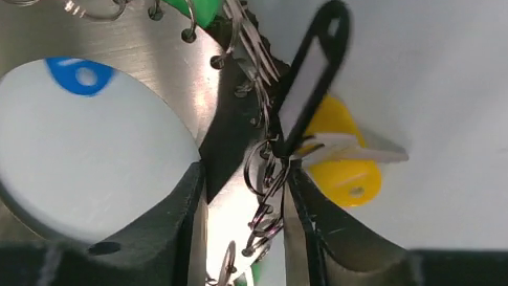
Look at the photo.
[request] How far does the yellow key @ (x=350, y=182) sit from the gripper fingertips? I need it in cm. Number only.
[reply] 3.7
